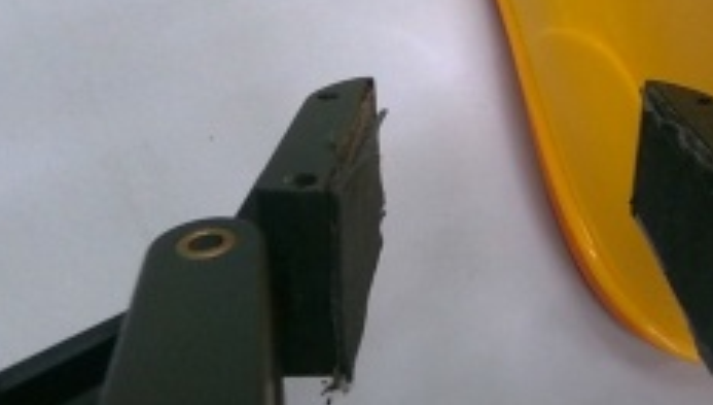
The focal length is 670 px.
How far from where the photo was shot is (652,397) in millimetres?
153

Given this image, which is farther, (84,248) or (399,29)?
(399,29)

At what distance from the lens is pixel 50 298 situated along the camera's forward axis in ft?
0.467

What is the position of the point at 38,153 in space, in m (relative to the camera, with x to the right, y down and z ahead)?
(-0.066, -0.011, 0.152)

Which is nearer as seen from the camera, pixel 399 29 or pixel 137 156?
pixel 137 156

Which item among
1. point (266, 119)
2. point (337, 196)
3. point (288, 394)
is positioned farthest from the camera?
point (266, 119)

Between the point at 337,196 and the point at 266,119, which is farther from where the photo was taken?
the point at 266,119

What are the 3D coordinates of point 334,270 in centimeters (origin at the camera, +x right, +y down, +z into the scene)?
(-0.2, 0.8, 8.3)

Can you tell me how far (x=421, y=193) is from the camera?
16.2 centimetres

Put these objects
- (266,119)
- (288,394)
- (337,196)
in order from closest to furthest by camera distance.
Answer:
(337,196) < (288,394) < (266,119)

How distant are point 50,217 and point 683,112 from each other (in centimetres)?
12.4

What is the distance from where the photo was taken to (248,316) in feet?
0.222

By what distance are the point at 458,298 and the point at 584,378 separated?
3.5 cm

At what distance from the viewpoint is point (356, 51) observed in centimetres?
17.5

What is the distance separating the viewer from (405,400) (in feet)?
0.474

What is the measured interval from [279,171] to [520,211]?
0.311ft

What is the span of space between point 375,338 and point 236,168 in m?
0.049

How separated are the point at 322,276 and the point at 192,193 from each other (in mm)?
78

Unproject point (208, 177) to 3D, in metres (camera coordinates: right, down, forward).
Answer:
(-0.032, -0.006, 0.156)

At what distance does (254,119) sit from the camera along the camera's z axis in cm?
16.3

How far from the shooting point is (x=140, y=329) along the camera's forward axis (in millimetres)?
67

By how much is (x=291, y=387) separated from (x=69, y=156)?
2.68 inches

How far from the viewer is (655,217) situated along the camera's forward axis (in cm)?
9.8
